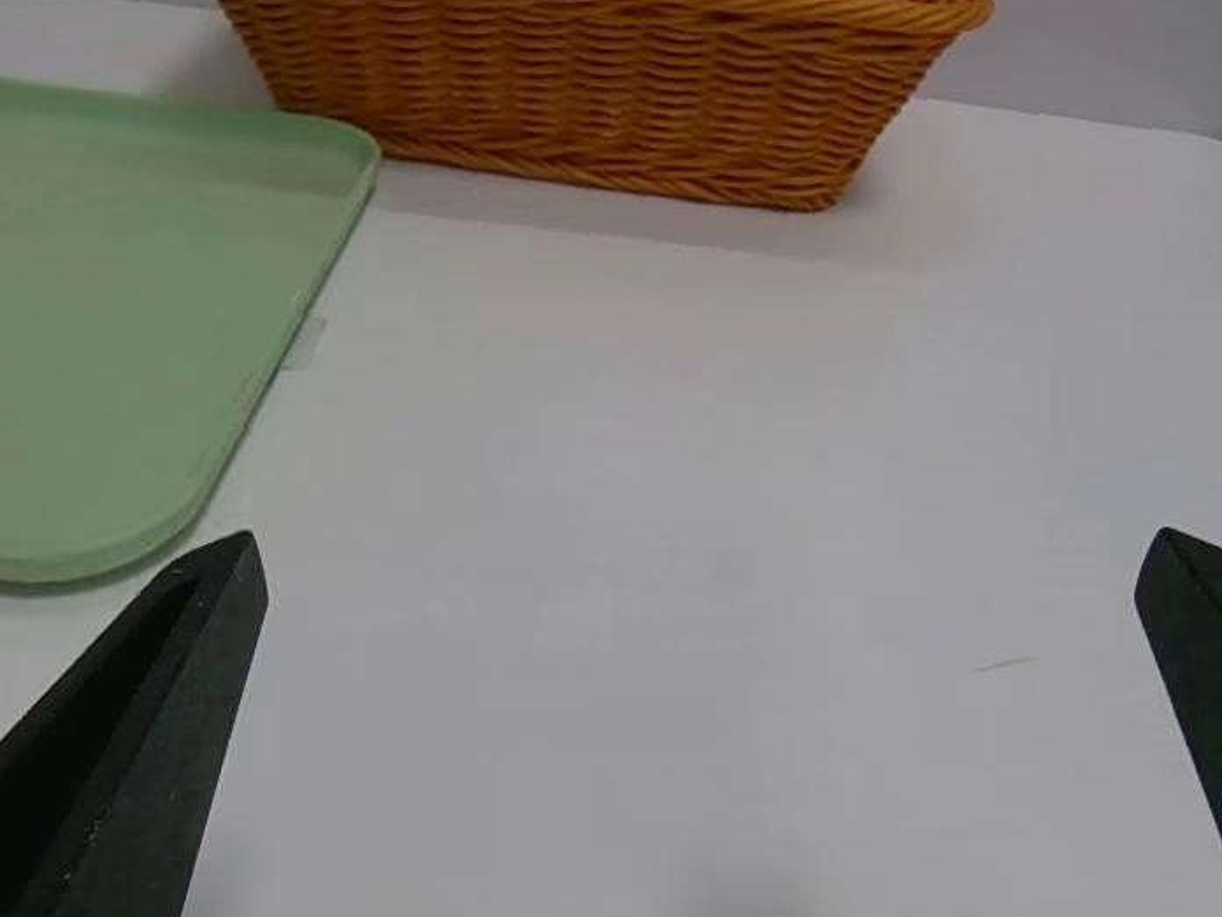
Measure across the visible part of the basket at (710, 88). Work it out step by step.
Actual size ≈ 24.3 cm
Edges: (273, 93), (910, 93)
Size in the image = 910 − 273 = 637 px
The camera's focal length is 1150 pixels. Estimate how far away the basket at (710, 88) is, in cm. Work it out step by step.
Depth = focal length × actual size / size in the image = 1150 × 24.3 / 637 = 43.9 cm
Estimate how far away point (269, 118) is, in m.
0.45
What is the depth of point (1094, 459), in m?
0.35
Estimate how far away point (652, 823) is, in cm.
22.2
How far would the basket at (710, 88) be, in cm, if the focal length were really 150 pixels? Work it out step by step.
Depth = focal length × actual size / size in the image = 150 × 24.3 / 637 = 5.7 cm
